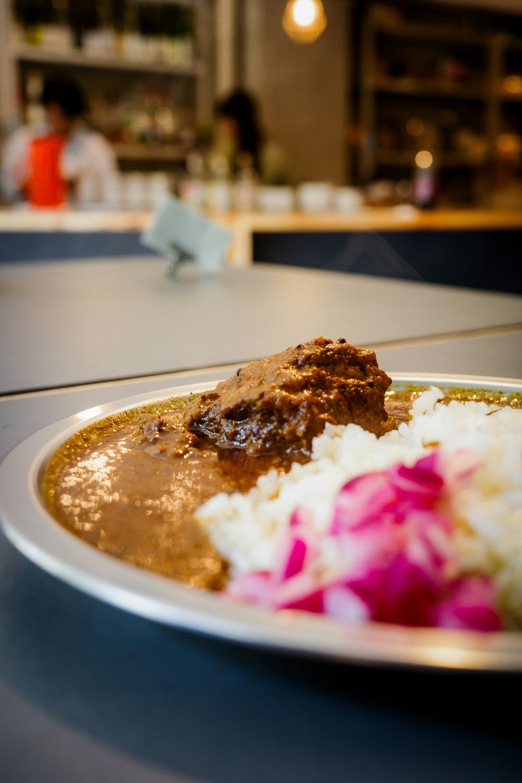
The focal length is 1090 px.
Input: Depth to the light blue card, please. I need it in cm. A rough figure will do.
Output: 108
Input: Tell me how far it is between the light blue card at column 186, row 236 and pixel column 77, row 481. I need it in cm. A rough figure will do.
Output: 56
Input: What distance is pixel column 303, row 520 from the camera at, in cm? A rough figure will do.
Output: 52
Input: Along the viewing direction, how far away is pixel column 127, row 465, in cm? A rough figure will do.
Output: 57
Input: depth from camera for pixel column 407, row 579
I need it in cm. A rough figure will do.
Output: 50
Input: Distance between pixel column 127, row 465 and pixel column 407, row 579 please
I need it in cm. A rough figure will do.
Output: 16
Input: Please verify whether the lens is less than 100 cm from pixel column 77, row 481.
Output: yes
